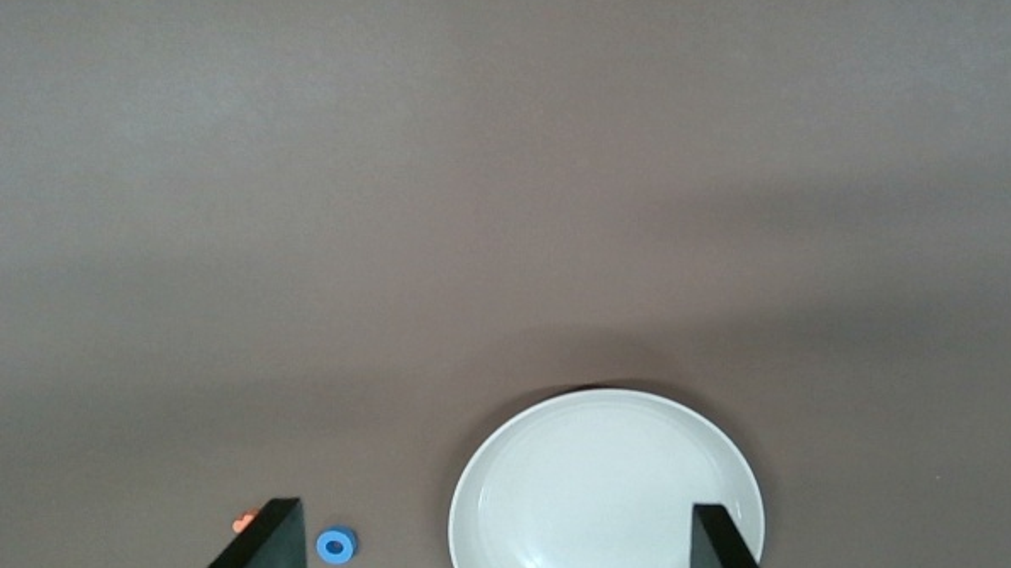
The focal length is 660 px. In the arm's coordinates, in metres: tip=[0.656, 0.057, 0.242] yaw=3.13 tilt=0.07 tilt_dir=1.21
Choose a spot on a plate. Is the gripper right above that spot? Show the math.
Plate: pixel (574, 497)
Going straight down, the gripper lands at: (535, 303)
Offset right in the picture: about 0.024 m
Offset up in the picture: about -0.130 m
Picture right, in the arm's axes = (cos(yaw), sin(yaw)) = (cos(3.13), sin(3.13)) = (-1.000, 0.012)
Picture up, in the arm's axes = (-sin(yaw), cos(yaw)) = (-0.012, -1.000)
Move = offset right * picture right + offset up * picture up = 0.024 * (-1.000, 0.012) + (-0.130) * (-0.012, -1.000) = (-0.022, 0.130) m
Goal = tip + move = (0.656, 0.057) + (-0.022, 0.130) = (0.634, 0.187) m
Distance to move = sqrt((-0.022)^2 + 0.130^2) = 0.132 m
Lined up (within 0.02 m)? 0.132 >= 0.02, so no
